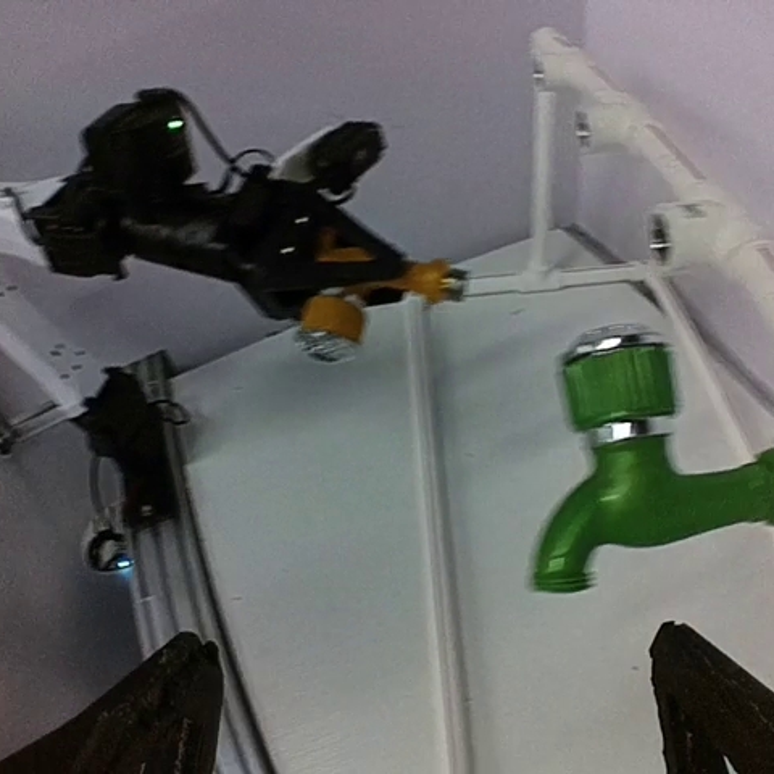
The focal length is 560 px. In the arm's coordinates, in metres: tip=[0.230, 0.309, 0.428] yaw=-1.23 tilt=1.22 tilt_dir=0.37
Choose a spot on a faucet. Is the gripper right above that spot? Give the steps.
Faucet: pixel (639, 503)
Going straight down, the gripper lands: below the image
Error right in the image: about 0.057 m
Error up in the image: about 0.053 m
Image right, in the arm's axes = (cos(yaw), sin(yaw)) = (cos(-1.23), sin(-1.23)) = (0.334, -0.942)
Image up, in the arm's axes = (-sin(yaw), cos(yaw)) = (0.942, 0.334)
Move = error right * image right + error up * image up = 0.057 * (0.334, -0.942) + 0.053 * (0.942, 0.334) = (0.069, -0.036) m
New position = tip + move = (0.230, 0.309) + (0.069, -0.036) = (0.299, 0.273) m
Length of the move = sqrt(0.069^2 + (-0.036)^2) = 0.078 m
Lined up (within 0.02 m)? 0.078 >= 0.02, so no
